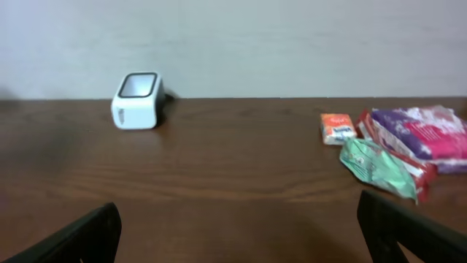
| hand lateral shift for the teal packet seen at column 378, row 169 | 19.6cm to the right |
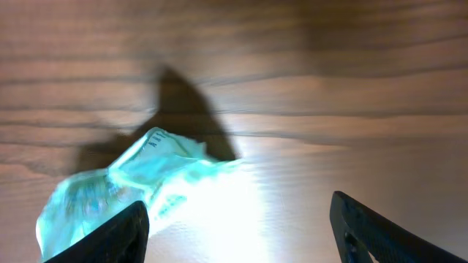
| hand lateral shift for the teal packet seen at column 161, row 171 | 4.1cm to the left |
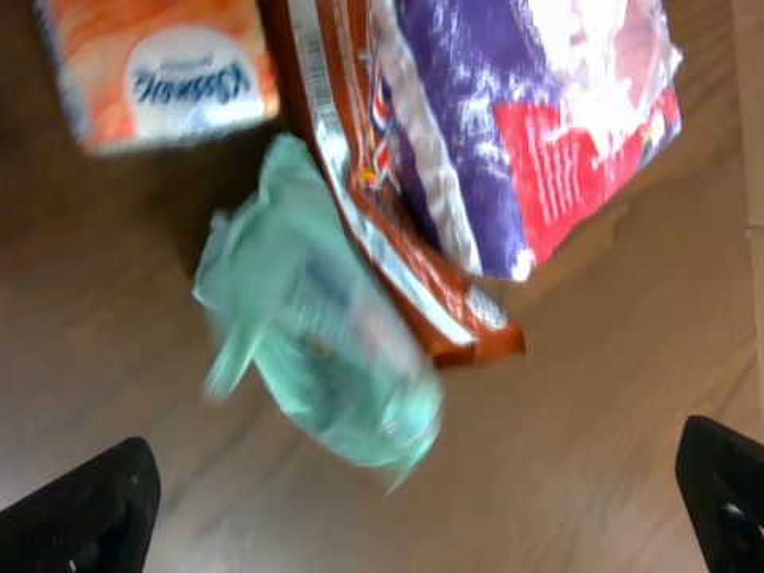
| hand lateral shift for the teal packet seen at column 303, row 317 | 2.9cm to the left |
